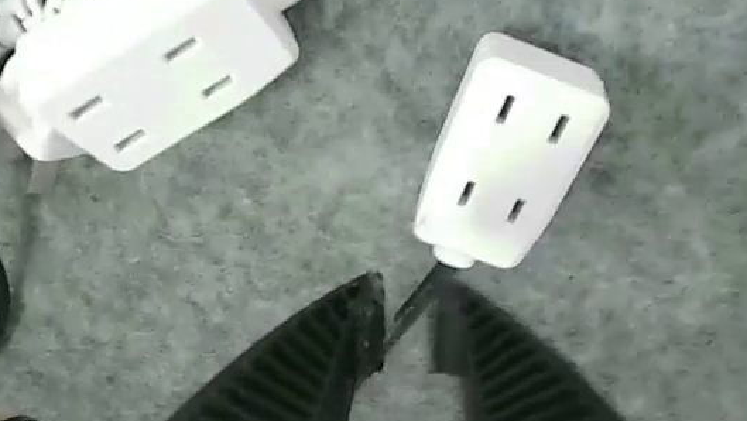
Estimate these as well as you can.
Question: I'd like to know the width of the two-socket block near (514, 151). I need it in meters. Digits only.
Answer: 0.031

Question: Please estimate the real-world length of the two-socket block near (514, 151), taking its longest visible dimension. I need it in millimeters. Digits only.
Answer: 57

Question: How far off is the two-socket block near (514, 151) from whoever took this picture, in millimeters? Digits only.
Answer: 139

